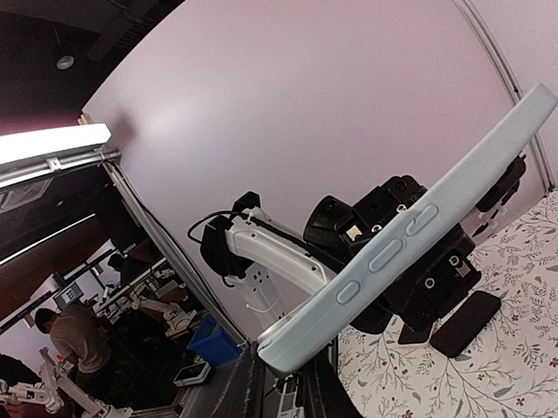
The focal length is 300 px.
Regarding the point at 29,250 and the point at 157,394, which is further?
the point at 29,250

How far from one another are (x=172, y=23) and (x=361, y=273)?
0.808 meters

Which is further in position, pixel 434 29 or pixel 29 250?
pixel 29 250

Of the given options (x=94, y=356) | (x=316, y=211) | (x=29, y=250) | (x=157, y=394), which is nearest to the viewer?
(x=316, y=211)

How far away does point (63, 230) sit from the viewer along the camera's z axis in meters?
4.342

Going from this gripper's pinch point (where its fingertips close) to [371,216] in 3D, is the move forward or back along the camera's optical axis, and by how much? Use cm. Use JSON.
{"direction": "forward", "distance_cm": 10.7}

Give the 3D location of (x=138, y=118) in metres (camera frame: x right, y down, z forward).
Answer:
(-0.389, -0.243, 0.726)

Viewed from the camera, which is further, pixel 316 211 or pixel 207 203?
pixel 207 203

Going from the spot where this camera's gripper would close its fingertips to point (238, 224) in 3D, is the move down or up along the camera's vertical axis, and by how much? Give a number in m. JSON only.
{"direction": "up", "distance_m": 0.030}

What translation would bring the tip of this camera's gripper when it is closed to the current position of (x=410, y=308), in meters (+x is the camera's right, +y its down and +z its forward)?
(0.081, 0.012, 0.076)

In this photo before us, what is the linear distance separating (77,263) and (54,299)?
6.481 ft

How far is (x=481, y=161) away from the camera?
0.074 m

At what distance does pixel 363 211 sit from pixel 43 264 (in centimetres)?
543.9

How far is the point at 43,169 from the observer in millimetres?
494

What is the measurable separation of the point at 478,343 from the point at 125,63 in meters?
1.044

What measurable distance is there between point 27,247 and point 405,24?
17.494ft

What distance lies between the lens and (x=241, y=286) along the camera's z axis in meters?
0.482

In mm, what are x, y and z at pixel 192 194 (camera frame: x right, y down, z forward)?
(-233, -34, 765)

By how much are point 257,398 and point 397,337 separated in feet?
1.965

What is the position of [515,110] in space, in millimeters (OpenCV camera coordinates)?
(80, -33, 75)

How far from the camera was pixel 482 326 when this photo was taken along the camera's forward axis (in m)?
0.419

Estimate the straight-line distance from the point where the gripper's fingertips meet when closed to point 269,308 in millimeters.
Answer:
435

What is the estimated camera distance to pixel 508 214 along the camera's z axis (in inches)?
25.64

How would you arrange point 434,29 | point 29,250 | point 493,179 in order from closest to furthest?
point 493,179 → point 434,29 → point 29,250

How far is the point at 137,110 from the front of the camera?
72.0 cm

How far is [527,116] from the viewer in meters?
0.073

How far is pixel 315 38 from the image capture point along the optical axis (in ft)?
2.002
